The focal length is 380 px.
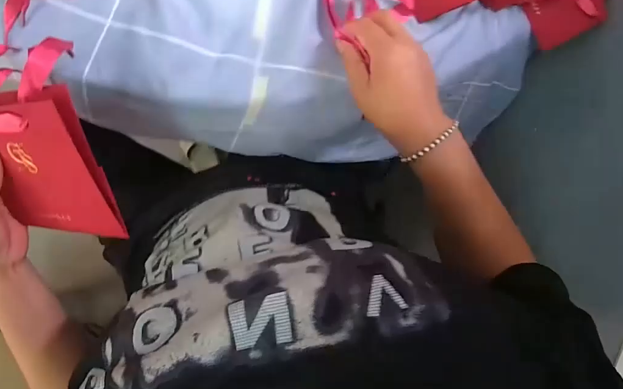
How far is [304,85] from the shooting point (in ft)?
1.132

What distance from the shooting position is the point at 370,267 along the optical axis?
200 millimetres

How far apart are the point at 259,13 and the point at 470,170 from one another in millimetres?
242

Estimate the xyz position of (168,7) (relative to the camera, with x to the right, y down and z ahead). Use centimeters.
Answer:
(-12.6, -16.4, 28.6)

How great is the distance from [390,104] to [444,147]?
0.194 ft

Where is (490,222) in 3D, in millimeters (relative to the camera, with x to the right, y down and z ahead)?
(158, 29, 307)

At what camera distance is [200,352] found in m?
0.163

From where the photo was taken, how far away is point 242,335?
0.175 m

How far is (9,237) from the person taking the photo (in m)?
0.257

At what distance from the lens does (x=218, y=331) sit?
0.561 ft

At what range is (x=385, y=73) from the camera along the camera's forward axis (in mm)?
295

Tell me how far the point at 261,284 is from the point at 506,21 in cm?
45.5

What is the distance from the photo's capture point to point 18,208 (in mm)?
267

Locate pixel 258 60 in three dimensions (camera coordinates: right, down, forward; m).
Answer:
(-0.047, -0.121, 0.323)

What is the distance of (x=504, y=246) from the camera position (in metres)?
0.303
